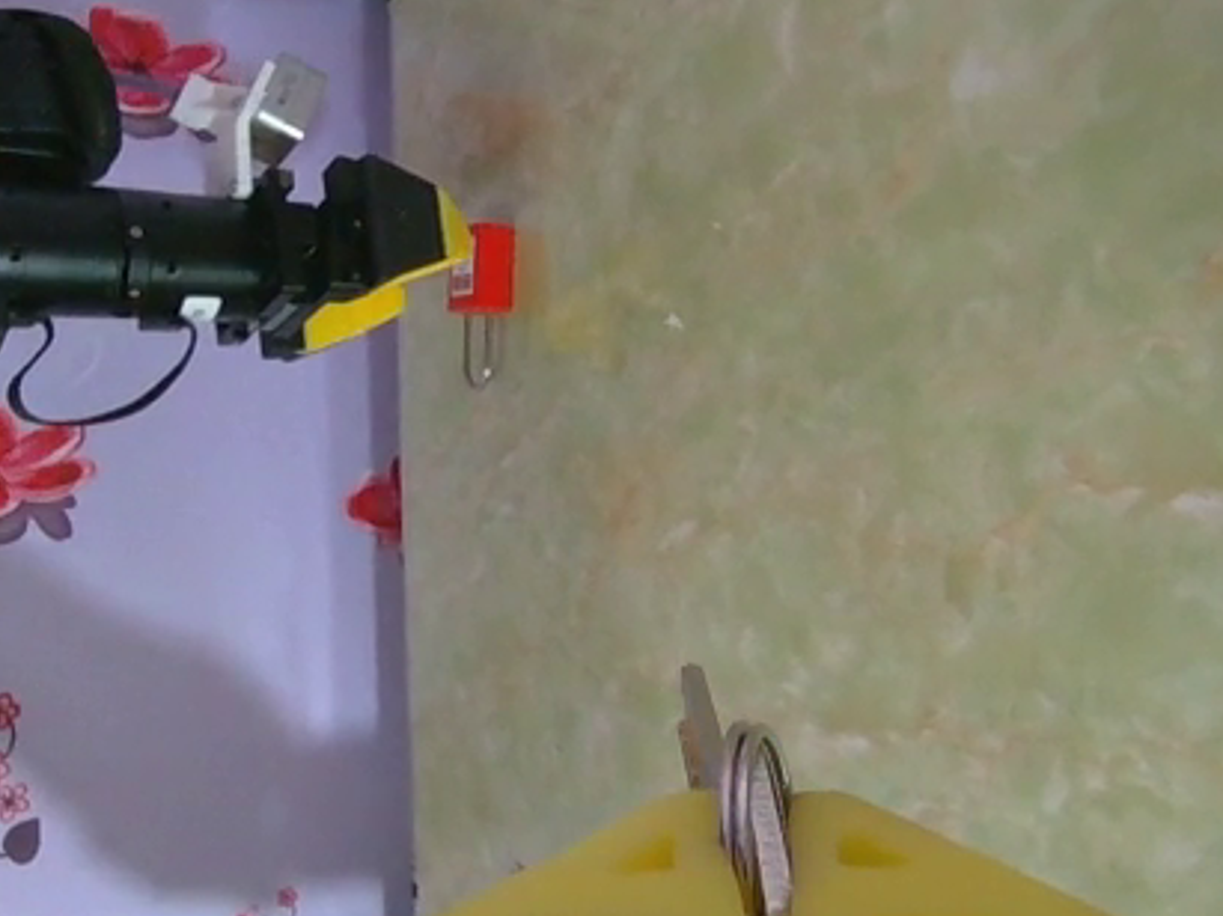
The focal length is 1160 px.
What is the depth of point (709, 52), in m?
0.473
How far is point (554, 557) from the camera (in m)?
0.561
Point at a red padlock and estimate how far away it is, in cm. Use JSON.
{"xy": [480, 295], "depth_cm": 60.5}
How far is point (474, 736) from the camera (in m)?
0.625
